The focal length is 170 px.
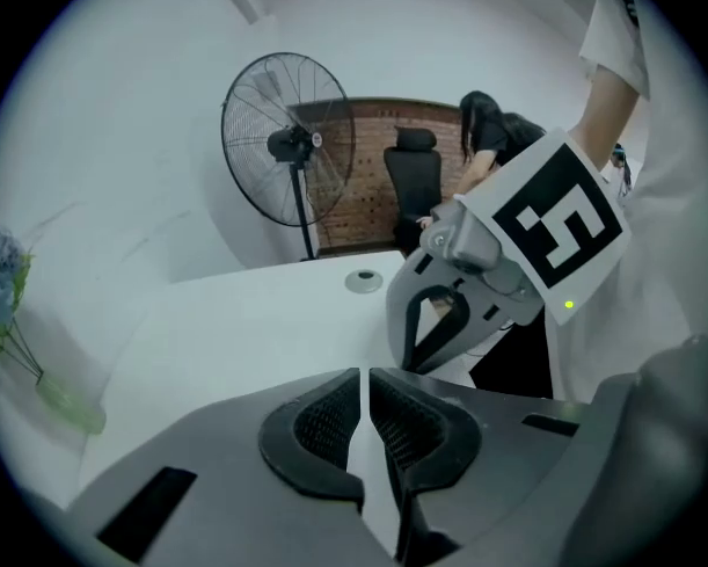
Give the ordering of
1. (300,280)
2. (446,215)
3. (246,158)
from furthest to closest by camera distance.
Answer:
(246,158) → (300,280) → (446,215)

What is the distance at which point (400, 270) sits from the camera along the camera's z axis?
0.423 ft

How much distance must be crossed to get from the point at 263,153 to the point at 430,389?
91.1 centimetres

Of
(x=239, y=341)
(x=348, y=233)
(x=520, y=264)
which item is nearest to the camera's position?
(x=520, y=264)

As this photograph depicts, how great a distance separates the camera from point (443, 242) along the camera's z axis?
0.328 ft

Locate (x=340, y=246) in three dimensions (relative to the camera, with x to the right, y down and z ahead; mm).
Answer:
(-149, -396, 1838)

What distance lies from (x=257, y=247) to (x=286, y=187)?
34.8cm

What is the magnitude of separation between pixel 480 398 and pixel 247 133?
2.692ft

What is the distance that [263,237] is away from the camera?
942mm

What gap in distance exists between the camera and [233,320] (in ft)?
0.806

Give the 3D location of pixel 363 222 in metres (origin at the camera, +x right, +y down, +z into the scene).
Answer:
(0.091, -0.617, 1.697)

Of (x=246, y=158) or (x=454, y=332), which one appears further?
(x=246, y=158)

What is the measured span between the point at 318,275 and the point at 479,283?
0.265 meters

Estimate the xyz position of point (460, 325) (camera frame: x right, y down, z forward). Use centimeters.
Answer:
(8.3, 3.3, 12.2)

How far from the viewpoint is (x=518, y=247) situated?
0.063 m

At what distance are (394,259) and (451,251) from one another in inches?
10.09

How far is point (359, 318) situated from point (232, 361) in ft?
0.593

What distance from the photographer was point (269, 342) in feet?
0.703

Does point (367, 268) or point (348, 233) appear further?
point (348, 233)

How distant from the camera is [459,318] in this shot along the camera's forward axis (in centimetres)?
12.5

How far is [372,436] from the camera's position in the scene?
5.02 inches

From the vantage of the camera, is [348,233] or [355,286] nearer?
[355,286]

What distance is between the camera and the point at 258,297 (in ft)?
0.935
